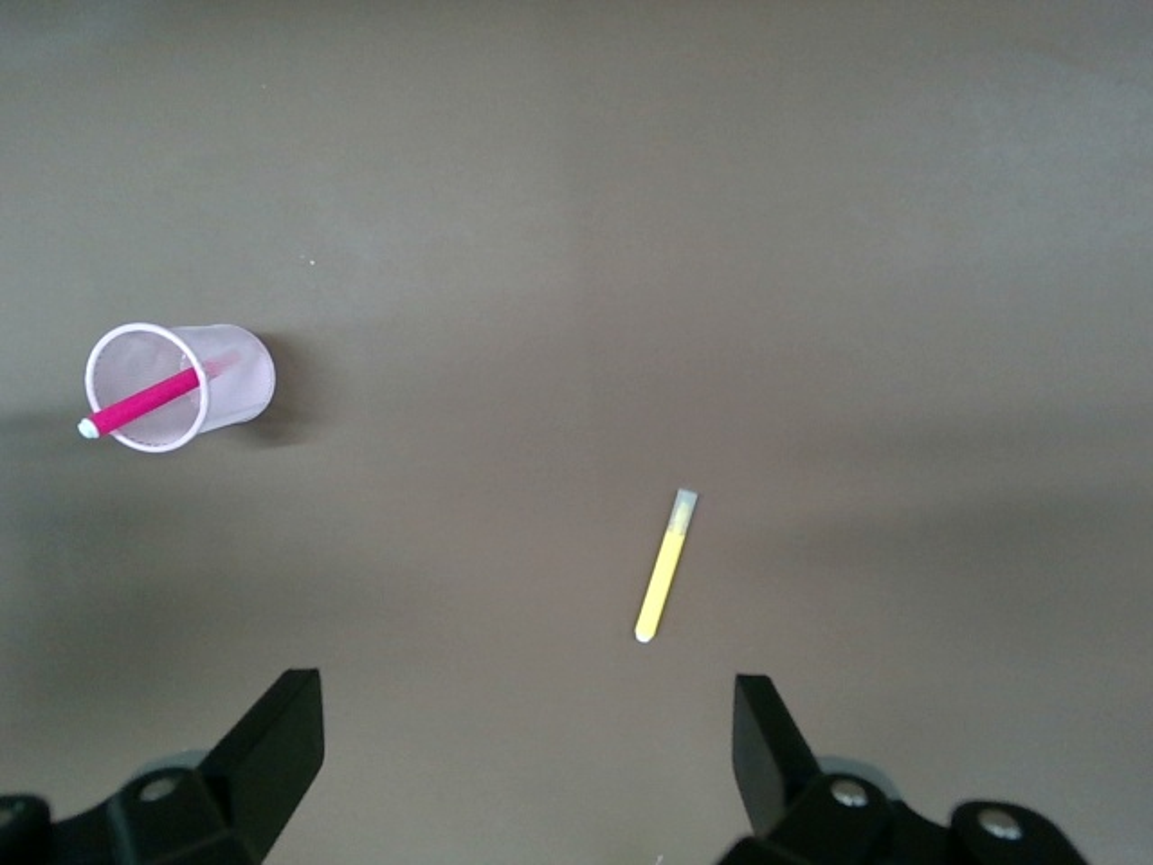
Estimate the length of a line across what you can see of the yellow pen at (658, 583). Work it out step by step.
Actual size ≈ 13.6 cm
Edges: (641, 642), (688, 490)
Size in the image = √((688 − 641)² + (642 − 490)²) = 159 px
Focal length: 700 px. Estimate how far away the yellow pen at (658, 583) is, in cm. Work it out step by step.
Depth = focal length × actual size ÷ size in the image = 700 × 13.6 ÷ 159 = 59.9 cm
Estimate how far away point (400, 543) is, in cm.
59.3
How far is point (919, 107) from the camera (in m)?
0.49
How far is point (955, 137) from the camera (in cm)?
49.6
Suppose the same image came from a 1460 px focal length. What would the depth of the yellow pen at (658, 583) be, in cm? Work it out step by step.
Depth = focal length × actual size ÷ size in the image = 1460 × 13.6 ÷ 159 = 124.9 cm
